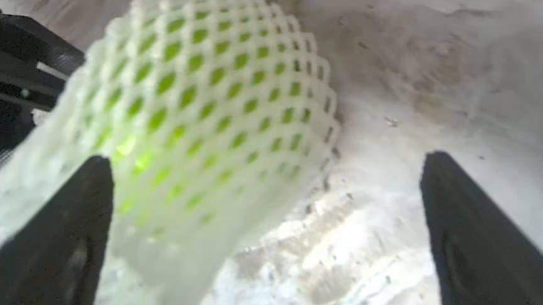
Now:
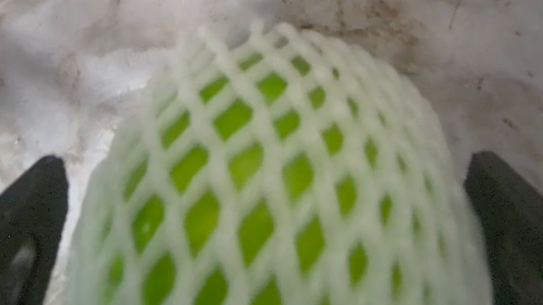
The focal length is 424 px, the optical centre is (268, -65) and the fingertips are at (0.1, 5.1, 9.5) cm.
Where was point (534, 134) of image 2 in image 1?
[379, 49]
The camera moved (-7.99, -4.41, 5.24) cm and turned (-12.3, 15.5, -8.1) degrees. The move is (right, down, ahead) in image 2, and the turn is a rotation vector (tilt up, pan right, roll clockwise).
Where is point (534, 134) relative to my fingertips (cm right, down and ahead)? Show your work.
In image 1: (379, 49)
Lens distortion: small
With the camera's turn undone = (379, 49) rotated by (12.3, -15.5, 8.1) degrees = (250, -41)
Disparity in x = 250 - 534 = -284 px
Pixels from centre = 250 - 268 = -18 px
Depth = (focal length × move right - pixels from centre × move ahead) / disparity = (424 × (-7.99) - (-18) × 5.24) / (-284) = (-3387.76 - (-94.32)) / (-284) = -3293.44 / (-284) = 11.6 cm
Right of the camera ≈ 7.3 cm
Down from the camera ≈ 5.1 cm
From the fingertips = (right, down, depth) - fingertips = (7.3, 5.1, 11.6) - (0.1, 5.1, 9.5) = (7.2, 0.0, 2.1) cm
Between the fingers? no
